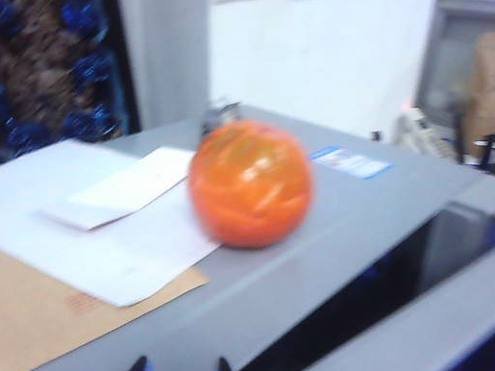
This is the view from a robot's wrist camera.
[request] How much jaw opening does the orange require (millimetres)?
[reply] 71 millimeters
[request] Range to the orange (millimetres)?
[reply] 230 millimeters
